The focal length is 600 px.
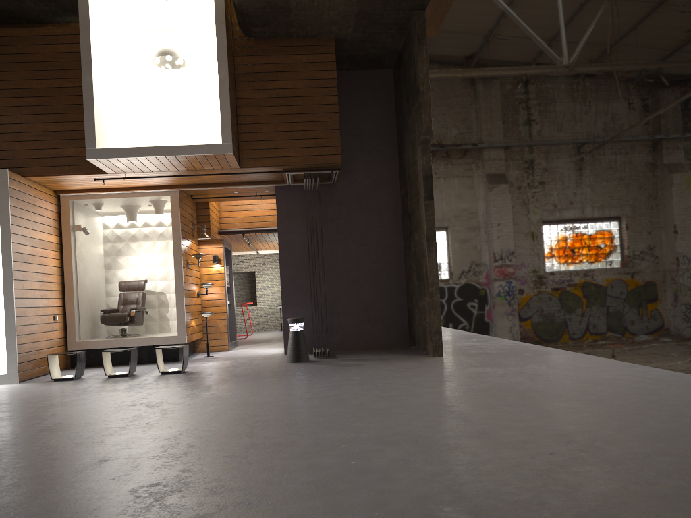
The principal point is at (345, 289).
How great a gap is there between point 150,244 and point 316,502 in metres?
10.2

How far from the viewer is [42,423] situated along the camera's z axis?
528 centimetres

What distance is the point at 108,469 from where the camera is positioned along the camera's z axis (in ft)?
11.9

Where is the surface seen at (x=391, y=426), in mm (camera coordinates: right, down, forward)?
(331, 1000, 4339)

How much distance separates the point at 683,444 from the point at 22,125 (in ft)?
31.2

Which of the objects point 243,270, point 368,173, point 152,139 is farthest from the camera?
point 243,270

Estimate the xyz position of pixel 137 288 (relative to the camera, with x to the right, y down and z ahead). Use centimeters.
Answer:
(-404, -1, 1159)

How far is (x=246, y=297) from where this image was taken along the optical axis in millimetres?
20902

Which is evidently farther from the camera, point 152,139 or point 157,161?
point 152,139

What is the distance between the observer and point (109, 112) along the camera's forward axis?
8.92m

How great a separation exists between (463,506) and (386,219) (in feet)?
27.9

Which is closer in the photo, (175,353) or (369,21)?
(369,21)

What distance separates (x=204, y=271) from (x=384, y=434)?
876 centimetres

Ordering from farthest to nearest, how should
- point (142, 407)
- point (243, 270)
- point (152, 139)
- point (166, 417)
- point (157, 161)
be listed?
1. point (243, 270)
2. point (152, 139)
3. point (157, 161)
4. point (142, 407)
5. point (166, 417)

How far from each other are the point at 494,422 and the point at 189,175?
672 centimetres

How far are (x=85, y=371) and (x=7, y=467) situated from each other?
6.35 metres

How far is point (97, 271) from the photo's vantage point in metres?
11.6

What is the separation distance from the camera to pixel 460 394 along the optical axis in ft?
18.0

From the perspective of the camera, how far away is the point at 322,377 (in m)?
7.29

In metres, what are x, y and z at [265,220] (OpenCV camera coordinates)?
(-1.83, -1.57, 13.68)

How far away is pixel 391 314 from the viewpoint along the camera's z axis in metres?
10.8

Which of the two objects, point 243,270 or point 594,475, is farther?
point 243,270

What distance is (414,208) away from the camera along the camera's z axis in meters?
9.64
